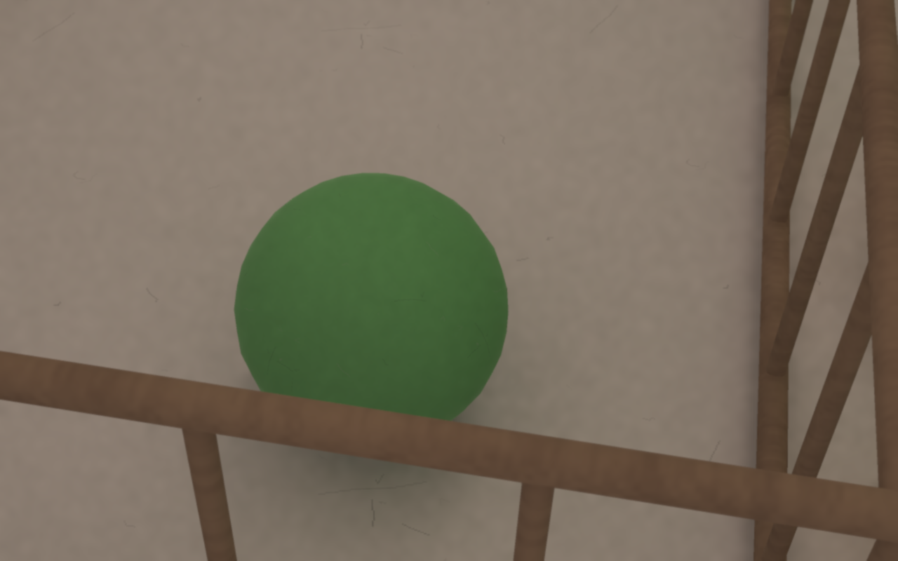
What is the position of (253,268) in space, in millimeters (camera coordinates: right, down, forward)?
(-39, -2, 272)

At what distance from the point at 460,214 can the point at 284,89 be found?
0.119m

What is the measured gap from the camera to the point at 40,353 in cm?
31.4

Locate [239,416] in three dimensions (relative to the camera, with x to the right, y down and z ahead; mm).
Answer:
(-27, 18, 180)

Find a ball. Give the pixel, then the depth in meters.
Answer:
[372, 299], 0.259 meters

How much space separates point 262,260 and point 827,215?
0.363 feet

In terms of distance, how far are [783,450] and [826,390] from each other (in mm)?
62

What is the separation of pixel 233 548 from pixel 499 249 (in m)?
0.146

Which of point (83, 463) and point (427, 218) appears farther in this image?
point (83, 463)

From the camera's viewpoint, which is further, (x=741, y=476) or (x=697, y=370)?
(x=697, y=370)

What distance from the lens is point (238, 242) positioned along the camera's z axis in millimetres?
339

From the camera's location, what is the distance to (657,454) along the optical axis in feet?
0.581

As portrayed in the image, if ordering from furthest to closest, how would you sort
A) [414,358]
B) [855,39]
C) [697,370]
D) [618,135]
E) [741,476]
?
1. [855,39]
2. [618,135]
3. [697,370]
4. [414,358]
5. [741,476]

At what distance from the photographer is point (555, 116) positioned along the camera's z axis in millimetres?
374

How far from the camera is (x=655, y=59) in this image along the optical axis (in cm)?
39.2

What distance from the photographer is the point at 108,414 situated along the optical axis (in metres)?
0.183

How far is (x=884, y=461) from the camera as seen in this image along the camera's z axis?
0.179 meters

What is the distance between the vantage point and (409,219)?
0.876 feet
